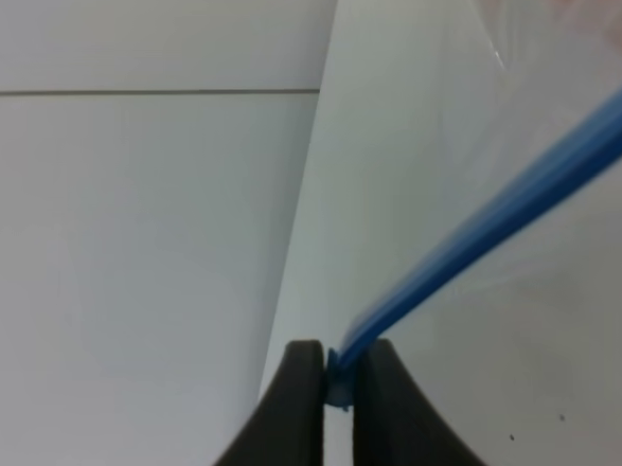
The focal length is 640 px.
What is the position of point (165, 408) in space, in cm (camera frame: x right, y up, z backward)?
(-11.4, -13.7, -51.1)

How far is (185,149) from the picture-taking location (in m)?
0.396

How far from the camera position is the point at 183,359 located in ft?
1.611

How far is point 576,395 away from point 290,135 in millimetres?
234

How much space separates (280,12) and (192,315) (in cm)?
22.4

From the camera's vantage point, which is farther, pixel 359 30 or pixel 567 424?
pixel 359 30

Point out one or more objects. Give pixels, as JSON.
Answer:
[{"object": "blue zip strip", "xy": [487, 239]}]

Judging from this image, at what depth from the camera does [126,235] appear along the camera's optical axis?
41.5 centimetres

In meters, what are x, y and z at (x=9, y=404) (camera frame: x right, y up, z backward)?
(-0.207, -0.118, -0.451)

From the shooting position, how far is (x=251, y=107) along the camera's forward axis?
1.294ft

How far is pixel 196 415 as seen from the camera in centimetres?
52.9

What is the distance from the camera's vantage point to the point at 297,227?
447 mm

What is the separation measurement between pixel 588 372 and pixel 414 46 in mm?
165

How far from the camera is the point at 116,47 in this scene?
346mm

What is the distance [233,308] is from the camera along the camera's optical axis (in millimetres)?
482

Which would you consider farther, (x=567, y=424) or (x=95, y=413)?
(x=95, y=413)

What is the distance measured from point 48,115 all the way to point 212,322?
0.636ft

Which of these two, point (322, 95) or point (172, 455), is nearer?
point (322, 95)
